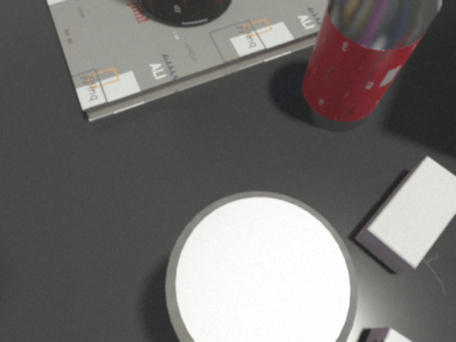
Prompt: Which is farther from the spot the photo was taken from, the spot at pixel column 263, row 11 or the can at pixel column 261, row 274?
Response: The spot at pixel column 263, row 11

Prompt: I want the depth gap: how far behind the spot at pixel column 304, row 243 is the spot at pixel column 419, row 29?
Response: Approx. 2.6 inches

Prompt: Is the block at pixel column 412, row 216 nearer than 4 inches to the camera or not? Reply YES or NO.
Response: NO

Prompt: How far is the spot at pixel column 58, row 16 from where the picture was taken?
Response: Approx. 12.2 inches

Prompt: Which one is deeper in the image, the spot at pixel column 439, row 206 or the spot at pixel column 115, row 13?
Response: The spot at pixel column 115, row 13

